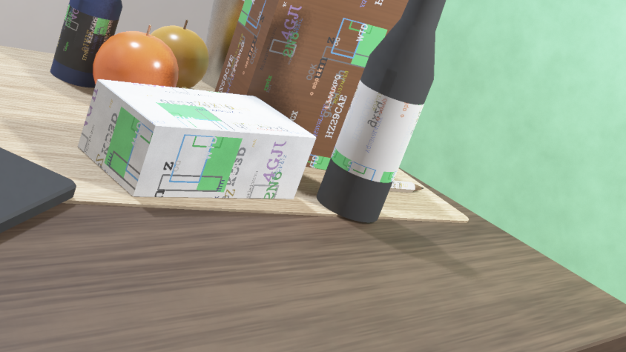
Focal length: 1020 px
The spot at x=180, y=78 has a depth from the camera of 1056 millimeters.
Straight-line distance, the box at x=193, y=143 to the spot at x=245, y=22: 209 millimeters.
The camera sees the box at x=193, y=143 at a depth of 792 millimeters.
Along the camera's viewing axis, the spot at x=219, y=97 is 890 millimeters out.
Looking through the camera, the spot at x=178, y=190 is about 805 millimeters away.
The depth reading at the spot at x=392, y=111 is 872 millimeters.
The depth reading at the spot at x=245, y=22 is 961 millimeters.
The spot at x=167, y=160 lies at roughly 783 millimeters from the camera.
